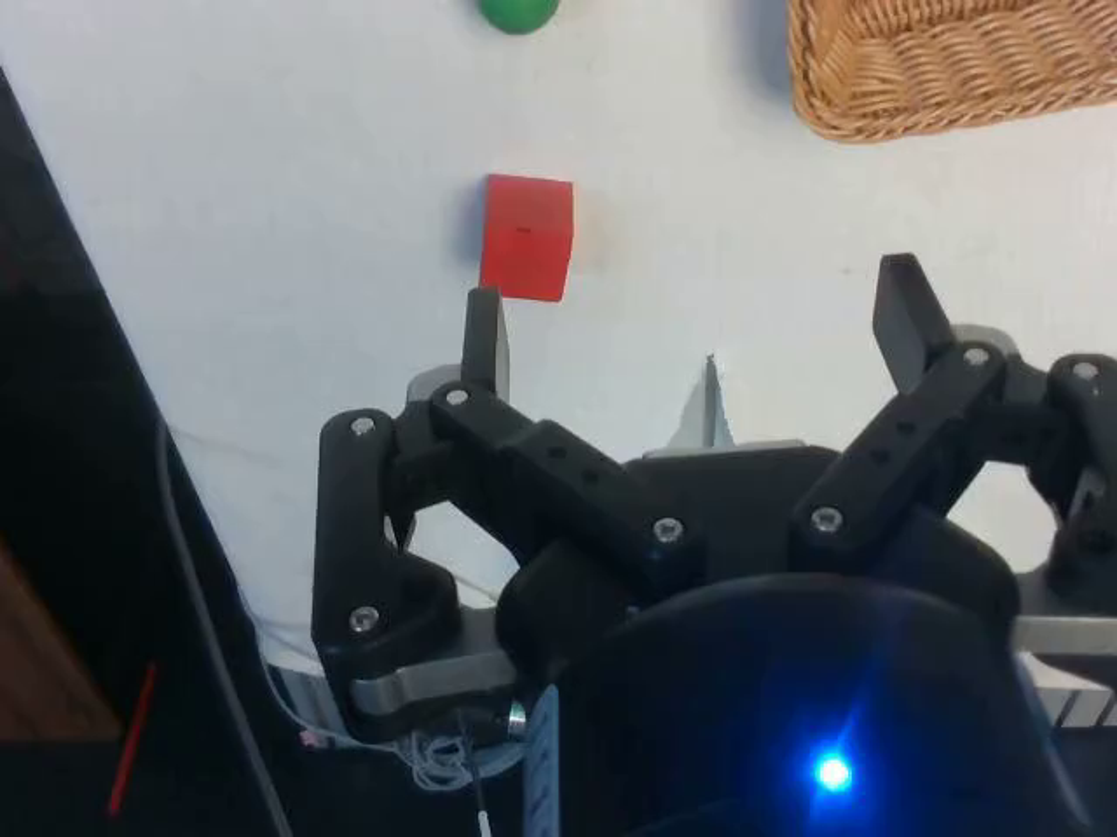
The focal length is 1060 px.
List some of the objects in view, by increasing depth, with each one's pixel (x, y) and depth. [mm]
- wicker basket: [864, 70]; 524 mm
- red cube: [529, 222]; 575 mm

